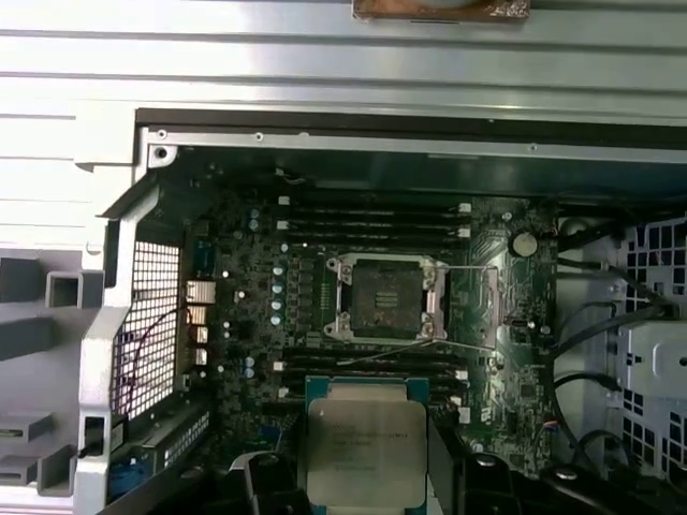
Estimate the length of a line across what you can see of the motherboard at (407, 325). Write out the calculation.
True span ≈ 28.7 cm
Edge pixels: (208, 319), (550, 330)
Span in pixels = √((550 - 208)² + (330 - 319)²) = 342 px
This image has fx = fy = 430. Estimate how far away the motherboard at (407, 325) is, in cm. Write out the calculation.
Depth = focal length × true span / span in pixels = 430 × 28.7 / 342 = 36.1 cm
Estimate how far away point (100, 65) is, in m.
0.391
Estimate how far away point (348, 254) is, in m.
0.361
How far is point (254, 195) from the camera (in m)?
0.367
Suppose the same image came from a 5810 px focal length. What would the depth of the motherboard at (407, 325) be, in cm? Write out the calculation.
Depth = focal length × true span / span in pixels = 5810 × 28.7 / 342 = 487.6 cm
